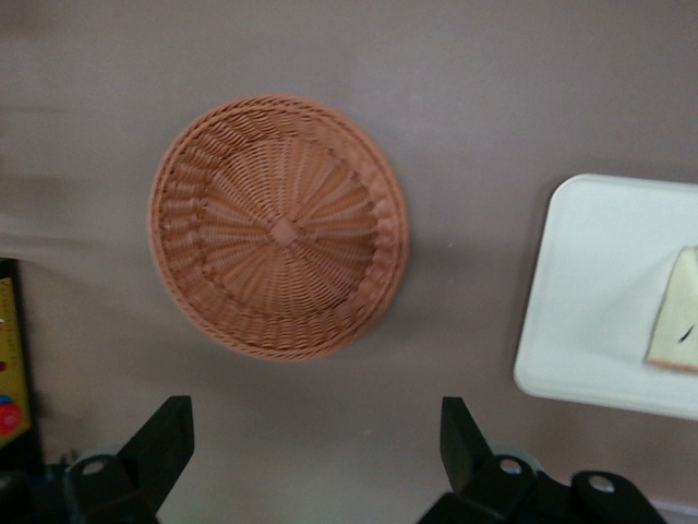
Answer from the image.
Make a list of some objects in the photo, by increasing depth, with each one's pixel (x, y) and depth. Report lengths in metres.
- white plastic tray: [610, 246]; 0.471 m
- brown wicker basket: [279, 228]; 0.504 m
- yellow black control box: [20, 449]; 0.615 m

